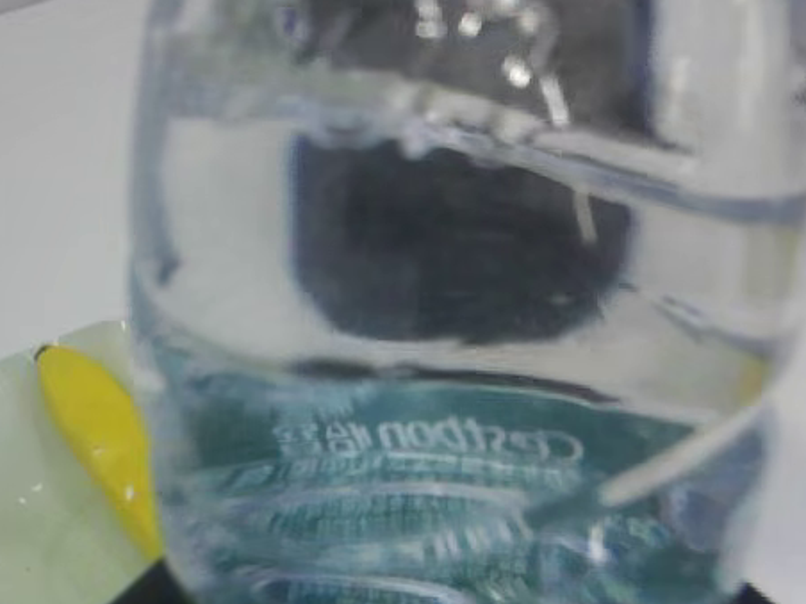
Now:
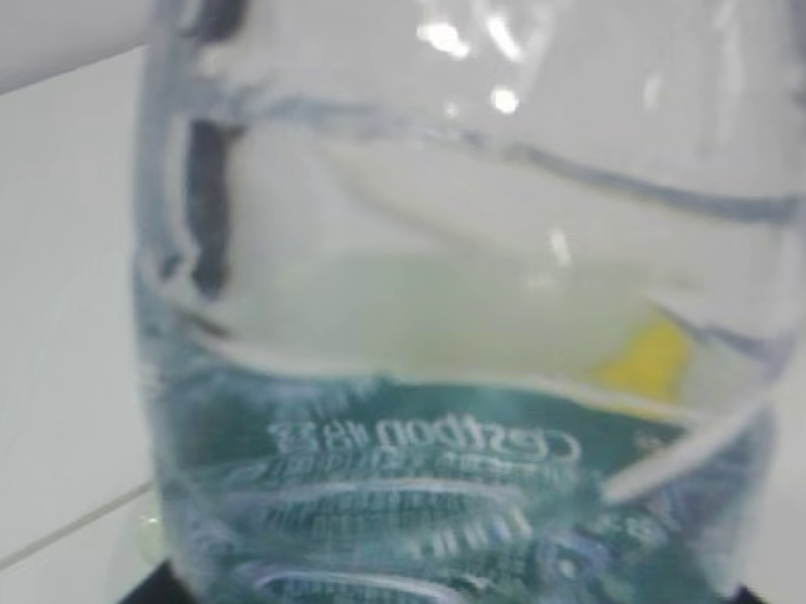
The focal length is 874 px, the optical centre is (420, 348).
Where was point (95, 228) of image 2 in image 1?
out of view
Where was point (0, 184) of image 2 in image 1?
out of view
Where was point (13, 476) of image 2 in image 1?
out of view
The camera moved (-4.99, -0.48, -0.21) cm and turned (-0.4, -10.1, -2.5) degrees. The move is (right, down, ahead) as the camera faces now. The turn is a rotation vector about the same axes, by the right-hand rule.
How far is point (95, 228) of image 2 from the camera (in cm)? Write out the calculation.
Same point in image 1: out of view, so can't triangulate
Depth ~ 67.4 cm
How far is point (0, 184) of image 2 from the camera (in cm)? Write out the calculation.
Same point in image 1: out of view, so can't triangulate
Depth ~ 74.2 cm
